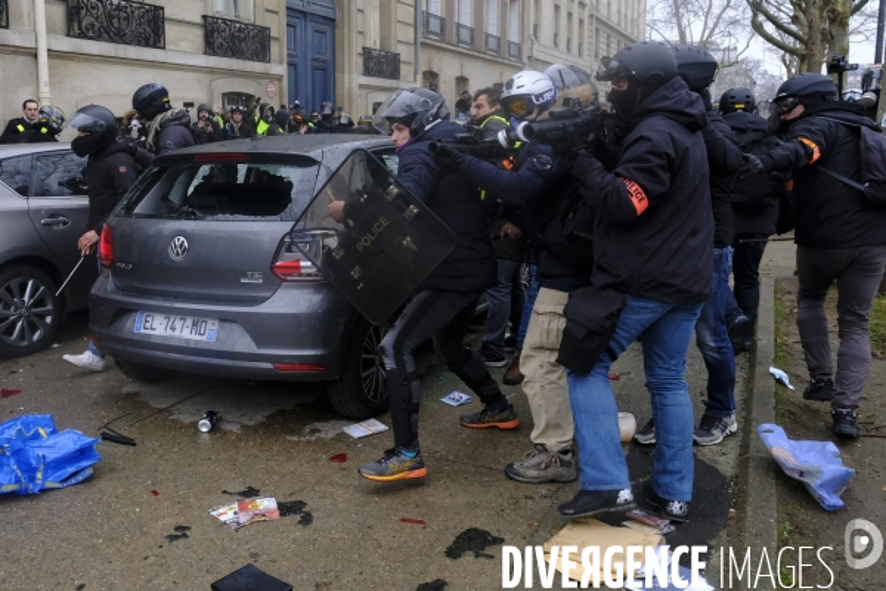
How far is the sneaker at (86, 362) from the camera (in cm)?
584.8
